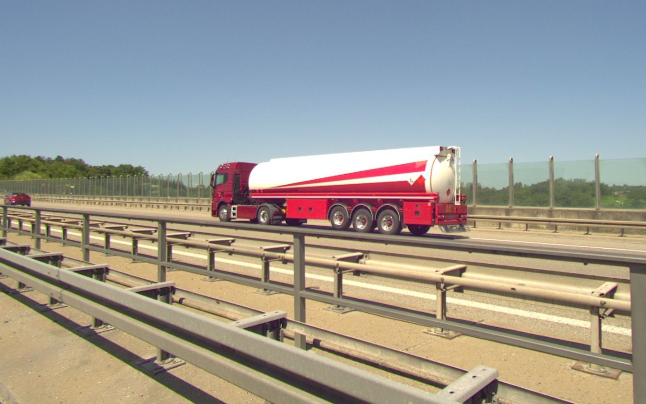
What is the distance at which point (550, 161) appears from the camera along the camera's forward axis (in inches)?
845

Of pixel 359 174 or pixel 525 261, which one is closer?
pixel 525 261

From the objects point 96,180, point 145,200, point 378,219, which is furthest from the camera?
point 96,180

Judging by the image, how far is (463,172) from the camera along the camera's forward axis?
15628 millimetres

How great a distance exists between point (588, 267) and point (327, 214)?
11.6 meters

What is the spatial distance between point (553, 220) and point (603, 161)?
3.46 m

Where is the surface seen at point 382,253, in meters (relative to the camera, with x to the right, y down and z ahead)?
(1.62, 1.34, 12.26)

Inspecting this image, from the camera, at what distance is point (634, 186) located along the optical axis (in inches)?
758

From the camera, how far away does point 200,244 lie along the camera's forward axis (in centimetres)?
712

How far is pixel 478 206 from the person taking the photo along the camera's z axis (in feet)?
49.6

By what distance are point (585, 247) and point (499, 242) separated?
2.83m

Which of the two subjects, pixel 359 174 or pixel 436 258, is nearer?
pixel 436 258

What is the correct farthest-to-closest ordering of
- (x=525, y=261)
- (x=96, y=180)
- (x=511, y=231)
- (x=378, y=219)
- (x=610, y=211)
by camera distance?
(x=96, y=180) > (x=610, y=211) > (x=378, y=219) > (x=511, y=231) > (x=525, y=261)

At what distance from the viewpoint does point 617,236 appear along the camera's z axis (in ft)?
62.5

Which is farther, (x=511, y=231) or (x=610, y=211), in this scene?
(x=610, y=211)

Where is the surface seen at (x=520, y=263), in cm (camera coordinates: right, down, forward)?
(467, 140, 1057)

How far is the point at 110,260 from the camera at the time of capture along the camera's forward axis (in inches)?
368

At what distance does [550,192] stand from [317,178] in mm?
11285

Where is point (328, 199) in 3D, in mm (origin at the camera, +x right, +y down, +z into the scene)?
(239, -135, 20060)

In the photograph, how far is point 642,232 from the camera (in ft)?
62.0

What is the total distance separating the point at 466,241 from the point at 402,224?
2.46 meters

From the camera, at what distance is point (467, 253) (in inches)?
505

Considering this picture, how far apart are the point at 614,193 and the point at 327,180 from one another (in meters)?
12.8
